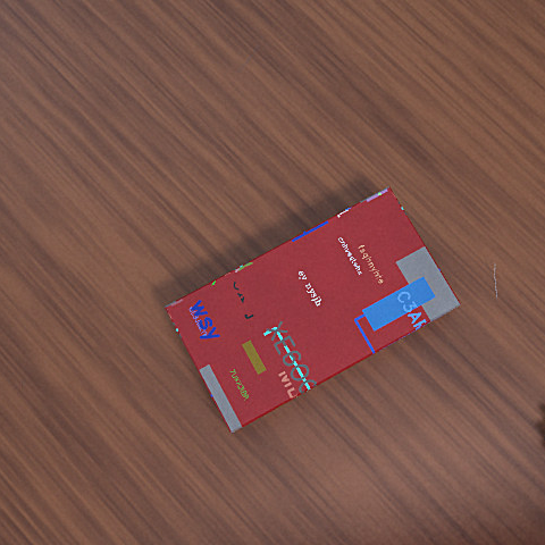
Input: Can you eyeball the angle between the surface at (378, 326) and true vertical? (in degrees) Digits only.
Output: 90
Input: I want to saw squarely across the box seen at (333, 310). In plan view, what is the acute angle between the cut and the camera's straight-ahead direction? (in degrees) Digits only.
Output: 29
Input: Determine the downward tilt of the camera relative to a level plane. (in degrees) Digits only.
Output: 79
